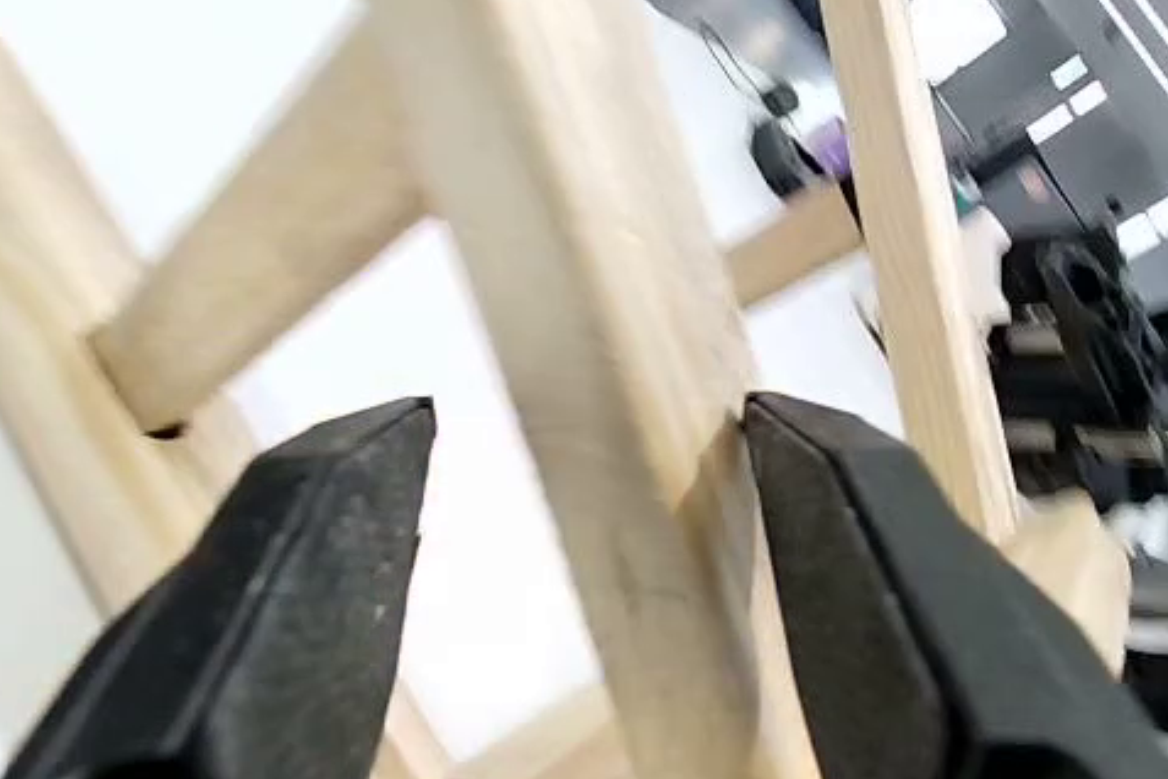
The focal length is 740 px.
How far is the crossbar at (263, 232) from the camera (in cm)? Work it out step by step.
Physical size ~ 2.7 cm
Endpoints: (217, 192), (332, 291)
Size in the image = sqrt((332 - 217)**2 + (291 - 192)**2) = 152 px
Distance = focal length * physical size / size in the image = 740 * 2.7 / 152 = 13.1 cm
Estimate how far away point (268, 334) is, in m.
0.144
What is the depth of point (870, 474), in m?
0.068
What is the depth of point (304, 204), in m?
0.126
